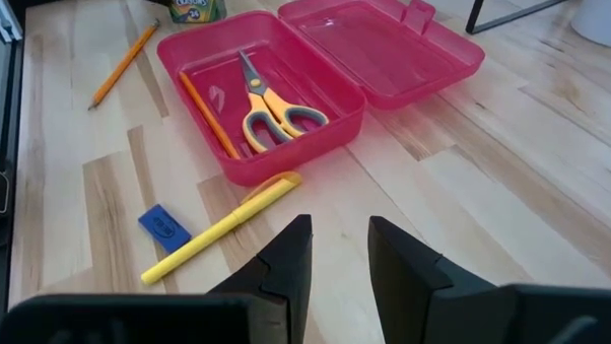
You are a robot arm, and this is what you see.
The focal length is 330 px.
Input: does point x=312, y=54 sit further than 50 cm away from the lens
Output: No.
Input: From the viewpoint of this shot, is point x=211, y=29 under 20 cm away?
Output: No.
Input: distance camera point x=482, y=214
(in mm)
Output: It's 249 mm away.
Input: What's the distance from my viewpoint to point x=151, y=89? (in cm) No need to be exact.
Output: Approximately 37 cm.
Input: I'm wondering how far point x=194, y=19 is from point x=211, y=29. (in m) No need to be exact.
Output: About 0.10 m apart.
